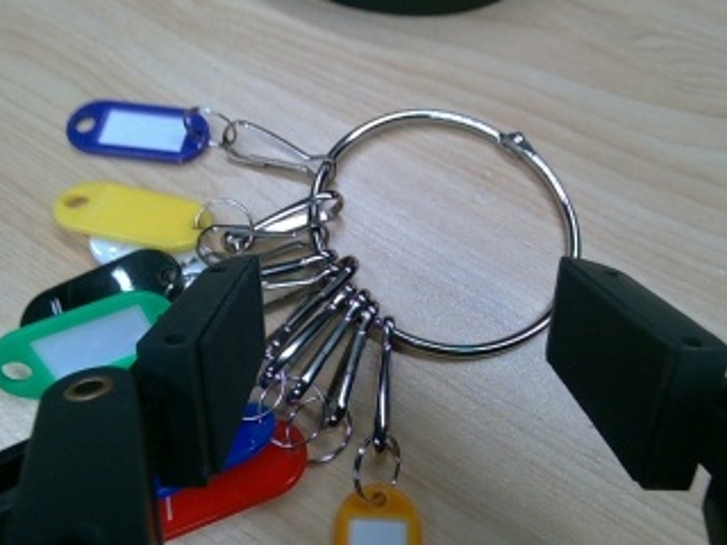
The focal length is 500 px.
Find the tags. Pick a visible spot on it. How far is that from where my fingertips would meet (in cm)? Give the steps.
Where the fingertips would meet: at (406, 301), depth ≈ 11.2 cm
Tags: at (130, 128), depth ≈ 16.2 cm
Ahead = object depth - fingertip depth = 16.2 - 11.2 = 5.0 cm
Right of the fingertips ≈ -8.7 cm
Down from the fingertips ≈ -5.4 cm
Distance = √(ahead² + right² + down²) = √(5.0² + (-8.7)² + (-5.4)²) = 11.4 cm
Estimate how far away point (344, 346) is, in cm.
14.2
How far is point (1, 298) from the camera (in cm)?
14.1
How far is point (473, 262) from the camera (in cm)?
15.6
